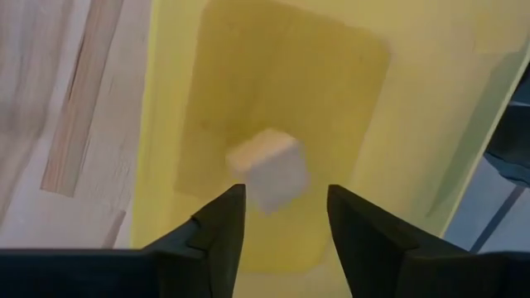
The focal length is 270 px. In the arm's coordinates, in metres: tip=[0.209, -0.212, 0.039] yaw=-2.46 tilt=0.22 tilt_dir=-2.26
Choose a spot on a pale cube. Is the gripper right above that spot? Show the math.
Pale cube: pixel (270, 169)
Where the gripper would land: (278, 178)
Gap right in the picture ~ -0.003 m
Gap up in the picture ~ 0.005 m
Picture right, in the arm's axes = (cos(yaw), sin(yaw)) = (cos(-2.46), sin(-2.46)) = (-0.777, -0.630)
Picture up, in the arm's axes = (-sin(yaw), cos(yaw)) = (0.630, -0.777)
Move = gap right * picture right + gap up * picture up = -0.003 * (-0.777, -0.630) + 0.005 * (0.630, -0.777) = (0.005, -0.002) m
Goal = tip + move = (0.209, -0.212) + (0.005, -0.002) = (0.214, -0.214) m
Length of the move = sqrt(0.005**2 + (-0.002)**2) = 0.005 m
Lined up (within 0.02 m)? 0.005 < 0.02, so yes
